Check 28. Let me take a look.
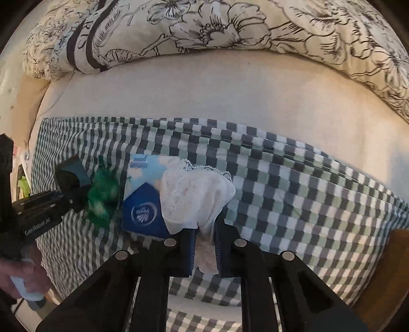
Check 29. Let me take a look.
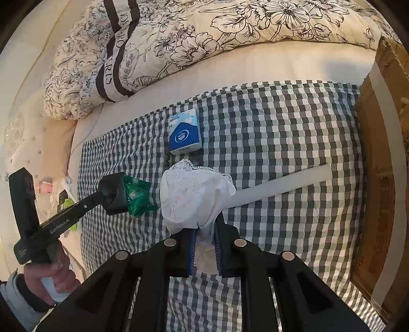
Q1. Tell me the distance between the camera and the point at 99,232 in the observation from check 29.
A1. approx. 36.2 centimeters

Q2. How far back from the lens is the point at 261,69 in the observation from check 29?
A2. approx. 22.8 centimeters

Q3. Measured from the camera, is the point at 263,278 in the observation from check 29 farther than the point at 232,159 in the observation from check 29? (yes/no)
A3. no

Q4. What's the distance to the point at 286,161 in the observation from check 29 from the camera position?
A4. approx. 19.2 centimeters

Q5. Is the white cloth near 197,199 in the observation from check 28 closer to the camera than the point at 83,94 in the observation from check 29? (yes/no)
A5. yes

